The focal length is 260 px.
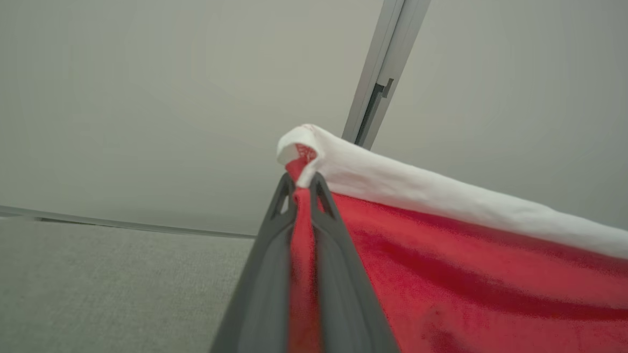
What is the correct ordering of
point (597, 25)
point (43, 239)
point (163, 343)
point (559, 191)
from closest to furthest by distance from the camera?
point (163, 343) → point (43, 239) → point (597, 25) → point (559, 191)

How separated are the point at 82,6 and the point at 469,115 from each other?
0.653 metres

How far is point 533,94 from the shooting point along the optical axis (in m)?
0.450

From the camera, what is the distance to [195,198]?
561mm

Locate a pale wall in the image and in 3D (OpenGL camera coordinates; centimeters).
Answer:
(127, 84), at (-31.4, 15.5, -42.1)

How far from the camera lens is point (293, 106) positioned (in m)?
0.455

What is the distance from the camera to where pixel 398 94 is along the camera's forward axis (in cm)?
45.1

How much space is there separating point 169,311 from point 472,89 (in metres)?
0.520

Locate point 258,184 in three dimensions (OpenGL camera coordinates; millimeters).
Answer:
(-116, -16, -546)

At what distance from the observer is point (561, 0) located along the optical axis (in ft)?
1.206

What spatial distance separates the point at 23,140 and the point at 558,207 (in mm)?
1085

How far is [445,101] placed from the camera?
1.498ft

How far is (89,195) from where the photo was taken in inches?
18.63

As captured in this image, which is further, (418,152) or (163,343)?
(418,152)

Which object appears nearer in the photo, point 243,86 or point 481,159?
point 243,86

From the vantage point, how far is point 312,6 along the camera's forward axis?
369 mm

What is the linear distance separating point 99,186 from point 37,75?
8.31 inches

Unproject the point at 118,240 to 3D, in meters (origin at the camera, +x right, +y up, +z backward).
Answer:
(-0.196, -0.065, -0.259)
